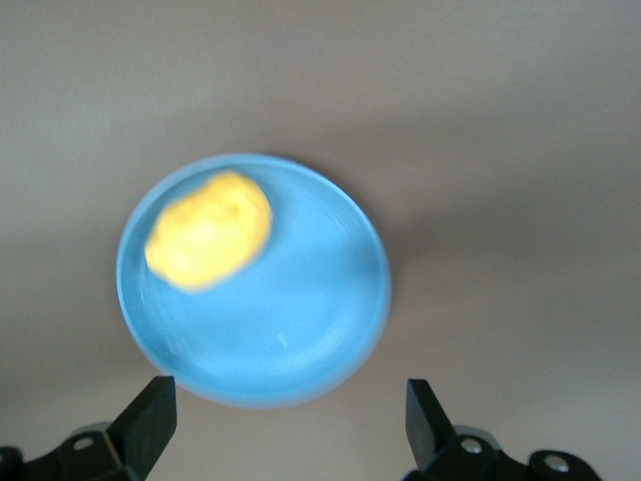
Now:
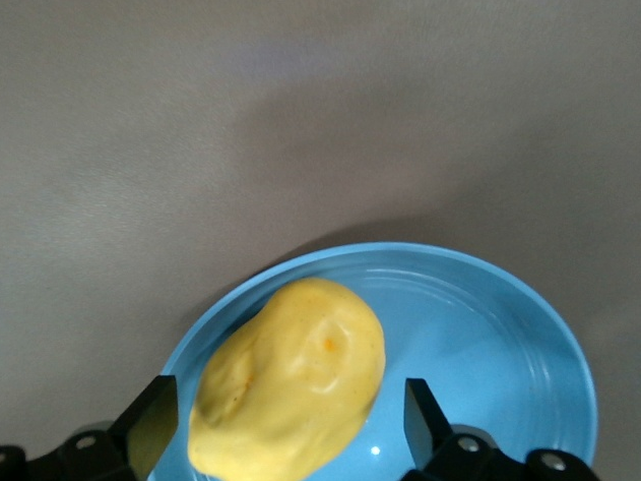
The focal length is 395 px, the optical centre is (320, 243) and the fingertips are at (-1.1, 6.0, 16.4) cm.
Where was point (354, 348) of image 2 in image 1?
[248, 212]
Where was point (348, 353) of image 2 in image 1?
[245, 214]
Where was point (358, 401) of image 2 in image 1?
[247, 240]
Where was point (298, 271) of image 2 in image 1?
[229, 168]
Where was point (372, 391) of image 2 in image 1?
[256, 239]
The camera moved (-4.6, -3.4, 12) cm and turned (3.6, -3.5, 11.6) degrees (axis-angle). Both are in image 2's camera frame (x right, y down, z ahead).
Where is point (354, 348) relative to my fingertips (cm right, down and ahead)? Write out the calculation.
Same point in image 1: (248, 212)
Lens distortion: small
Corrected for the turn = (248, 212) rotated by (-3.6, 3.5, -11.6) degrees = (270, 249)
Disparity in y = 249 - 348 = -99 px
Pixels from centre = 249 - 243 = 6 px
Depth = (focal length * move down - pixels from centre * move ahead) / disparity = (395 * (-3.4) - 6 * 12) / (-99) = (-1343 - 72) / (-99) = -1415 / (-99) = 14.3 cm
Right of the camera = (x - centre x) * depth / focal length = (354 - 320) * 14.3 / 395 = 1.2 cm
Down from the camera = (y - centre y) * depth / focal length = (348 - 243) * 14.3 / 395 = 3.8 cm
From the fingertips = (right, down, depth) - fingertips = (1.2, 3.8, 14.3) - (-1.1, 6.0, 16.4) = (2.3, -2.2, -2.1) cm
Between the fingers? no
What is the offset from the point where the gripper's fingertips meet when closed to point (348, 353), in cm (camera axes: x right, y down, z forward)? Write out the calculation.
Same point in image 1: (245, 214)
Lens distortion: small
Corrected for the turn = (245, 214) rotated by (-3.6, 3.5, -11.6) degrees = (268, 252)
Disparity in y = 252 - 353 = -101 px
Pixels from centre = 252 - 243 = 9 px
Depth = (focal length * move down - pixels from centre * move ahead) / disparity = (395 * (-3.4) - 9 * 12) / (-101) = (-1343 - 108) / (-101) = -1451 / (-101) = 14.4 cm
Right of the camera = (x - centre x) * depth / focal length = (348 - 320) * 14.4 / 395 = 1.0 cm
Down from the camera = (y - centre y) * depth / focal length = (353 - 243) * 14.4 / 395 = 4.0 cm
From the fingertips = (right, down, depth) - fingertips = (1.0, 4.0, 14.4) - (-1.1, 6.0, 16.4) = (2.1, -2.0, -2.0) cm
Between the fingers? no
